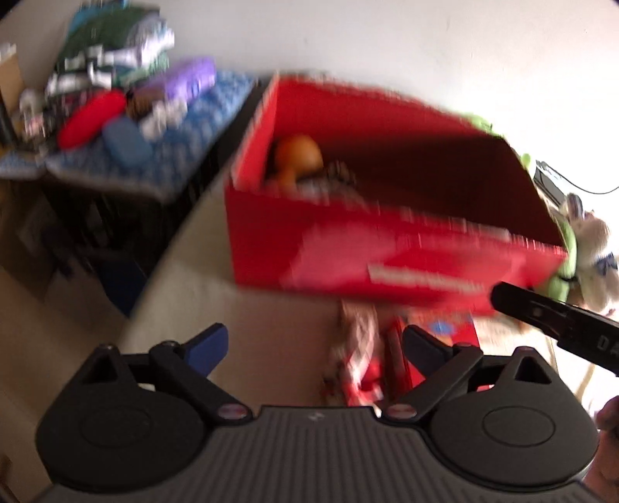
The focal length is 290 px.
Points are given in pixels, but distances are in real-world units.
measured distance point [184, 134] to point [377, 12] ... 0.49 meters
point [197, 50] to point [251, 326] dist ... 0.76 meters
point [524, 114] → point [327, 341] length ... 0.75 meters
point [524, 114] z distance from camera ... 0.54 meters
